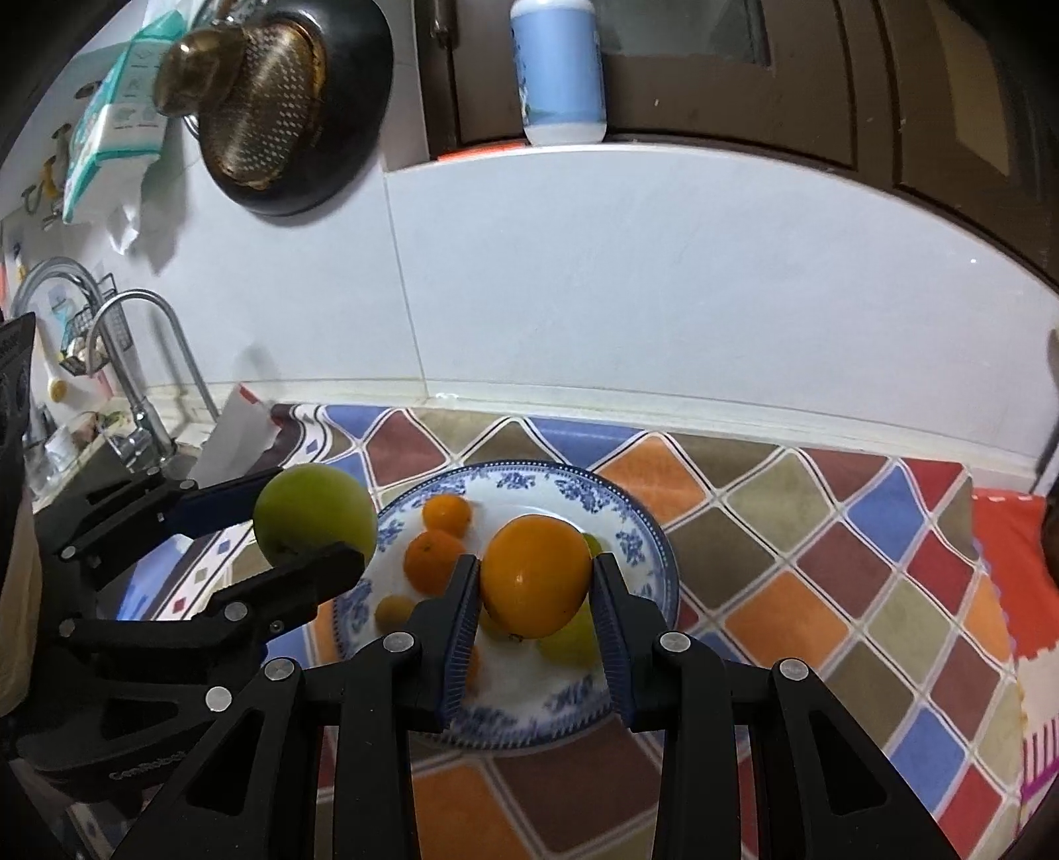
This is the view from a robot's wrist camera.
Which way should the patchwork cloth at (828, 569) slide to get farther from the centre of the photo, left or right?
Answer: right
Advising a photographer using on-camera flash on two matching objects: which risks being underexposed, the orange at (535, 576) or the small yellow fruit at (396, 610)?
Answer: the small yellow fruit
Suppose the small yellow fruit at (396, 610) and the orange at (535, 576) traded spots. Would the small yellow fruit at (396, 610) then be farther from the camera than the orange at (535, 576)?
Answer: no
